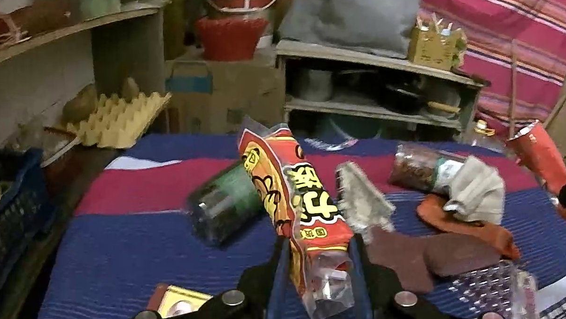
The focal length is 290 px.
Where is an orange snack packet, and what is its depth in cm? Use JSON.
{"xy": [304, 214], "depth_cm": 13.5}
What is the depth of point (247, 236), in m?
0.284
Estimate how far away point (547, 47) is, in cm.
120.7
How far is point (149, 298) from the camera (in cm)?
20.3
